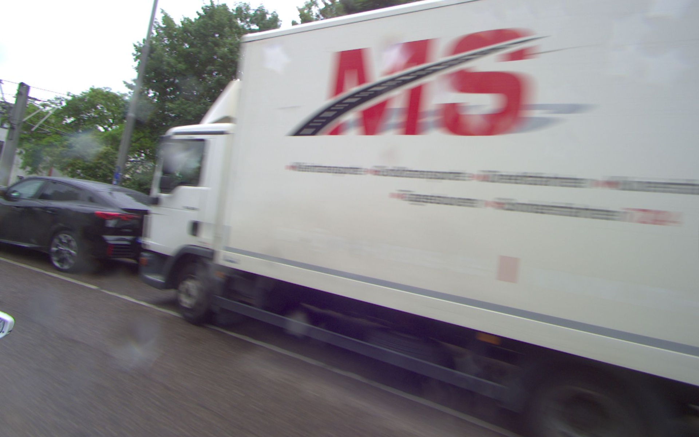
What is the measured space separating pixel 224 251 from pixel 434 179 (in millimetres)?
2395

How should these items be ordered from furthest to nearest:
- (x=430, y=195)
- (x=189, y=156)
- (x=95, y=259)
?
(x=95, y=259), (x=189, y=156), (x=430, y=195)

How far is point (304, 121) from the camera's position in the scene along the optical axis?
3560 millimetres

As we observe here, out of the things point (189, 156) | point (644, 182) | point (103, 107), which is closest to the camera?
point (644, 182)

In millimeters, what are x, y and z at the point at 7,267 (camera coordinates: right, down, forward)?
(-5742, 639, 6010)

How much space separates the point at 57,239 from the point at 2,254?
1.88 m

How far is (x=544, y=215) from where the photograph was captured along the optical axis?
2493 mm

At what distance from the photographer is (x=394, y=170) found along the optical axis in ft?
9.97

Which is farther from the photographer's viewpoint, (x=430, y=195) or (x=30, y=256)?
(x=30, y=256)

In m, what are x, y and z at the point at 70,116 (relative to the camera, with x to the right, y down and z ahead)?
(-23.09, -8.86, 29.59)

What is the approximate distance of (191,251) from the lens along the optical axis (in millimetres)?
4424

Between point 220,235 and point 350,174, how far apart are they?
2031 millimetres

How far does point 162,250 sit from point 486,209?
13.6 feet

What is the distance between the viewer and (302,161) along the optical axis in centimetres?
356

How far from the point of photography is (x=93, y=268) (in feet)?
22.4

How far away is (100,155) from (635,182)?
30.6m

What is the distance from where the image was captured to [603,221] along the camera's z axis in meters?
2.33

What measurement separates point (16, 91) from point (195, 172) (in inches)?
809

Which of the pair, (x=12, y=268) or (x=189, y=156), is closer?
(x=189, y=156)

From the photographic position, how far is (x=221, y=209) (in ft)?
14.3

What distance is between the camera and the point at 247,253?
3792 mm

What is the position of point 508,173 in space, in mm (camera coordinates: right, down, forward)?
(1157, -387, 2641)

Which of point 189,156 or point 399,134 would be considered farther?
point 189,156
